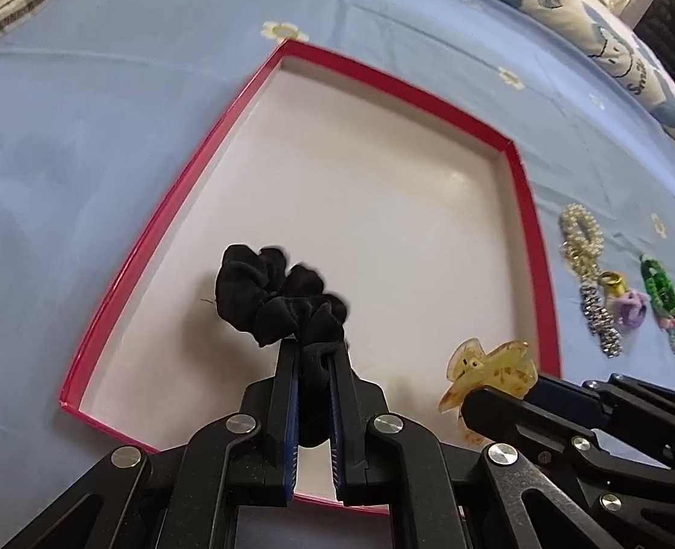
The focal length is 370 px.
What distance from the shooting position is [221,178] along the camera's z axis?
194mm

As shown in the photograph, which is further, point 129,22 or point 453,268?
point 129,22

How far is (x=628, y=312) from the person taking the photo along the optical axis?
0.250 metres

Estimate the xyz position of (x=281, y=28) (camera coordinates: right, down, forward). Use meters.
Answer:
(-0.050, -0.233, 0.298)

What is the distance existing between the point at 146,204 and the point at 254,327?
98mm

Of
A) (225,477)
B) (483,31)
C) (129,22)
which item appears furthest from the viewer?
(483,31)

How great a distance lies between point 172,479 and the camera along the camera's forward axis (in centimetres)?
6.4

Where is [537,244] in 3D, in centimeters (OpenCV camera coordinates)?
(13.6, -1.9, 22.9)

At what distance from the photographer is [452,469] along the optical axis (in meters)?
0.071

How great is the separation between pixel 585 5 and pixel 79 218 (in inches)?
48.09

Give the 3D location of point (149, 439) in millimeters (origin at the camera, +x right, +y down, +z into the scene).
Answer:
(-70, 64, 121)

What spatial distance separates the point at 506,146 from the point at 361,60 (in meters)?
0.156

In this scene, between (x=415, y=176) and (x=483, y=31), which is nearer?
(x=415, y=176)

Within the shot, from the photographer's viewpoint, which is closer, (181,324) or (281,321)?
(281,321)

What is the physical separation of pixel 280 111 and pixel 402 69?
16.6cm

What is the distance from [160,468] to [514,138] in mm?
398

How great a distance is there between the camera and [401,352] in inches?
7.12

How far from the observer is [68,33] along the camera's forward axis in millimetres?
214

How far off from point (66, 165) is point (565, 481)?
0.267 m

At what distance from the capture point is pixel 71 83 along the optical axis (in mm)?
191

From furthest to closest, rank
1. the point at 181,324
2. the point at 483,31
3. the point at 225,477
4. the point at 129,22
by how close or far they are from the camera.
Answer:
the point at 483,31 > the point at 129,22 > the point at 181,324 > the point at 225,477

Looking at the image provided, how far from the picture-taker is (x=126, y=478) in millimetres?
57

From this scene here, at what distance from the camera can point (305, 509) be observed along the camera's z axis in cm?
12.8
